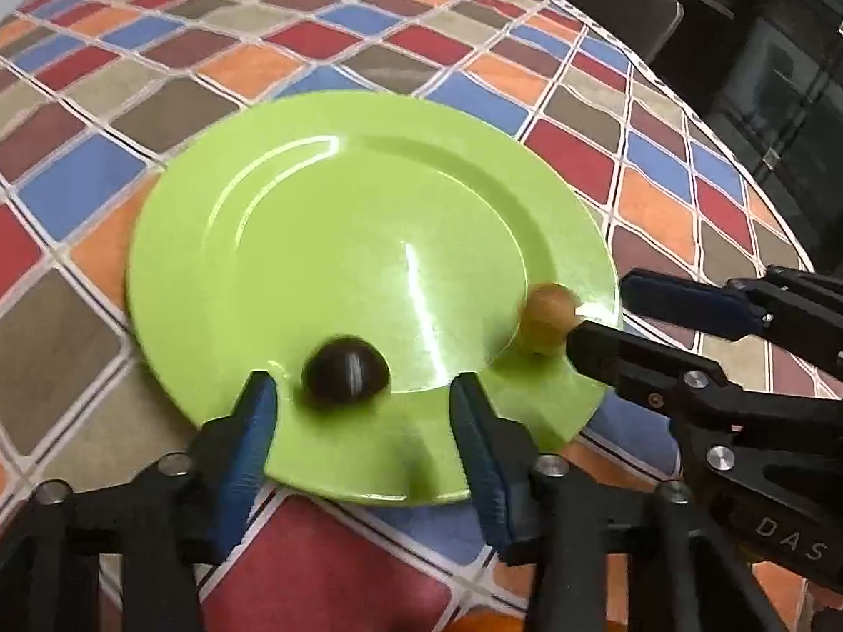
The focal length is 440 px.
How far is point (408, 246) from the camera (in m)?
0.201
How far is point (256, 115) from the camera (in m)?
0.223
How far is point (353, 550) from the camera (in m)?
0.125
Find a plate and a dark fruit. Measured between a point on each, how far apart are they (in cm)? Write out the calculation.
Plate: at (397, 222), depth ≈ 20.8 cm
Dark fruit: at (346, 370), depth ≈ 13.5 cm
Gap across the image ≈ 5.9 cm
Depth gap = 20.8 - 13.5 = 7.3 cm
Total distance = sqrt(gap across the image^2 + depth gap^2) = sqrt(5.9^2 + 7.3^2) = 9.4 cm
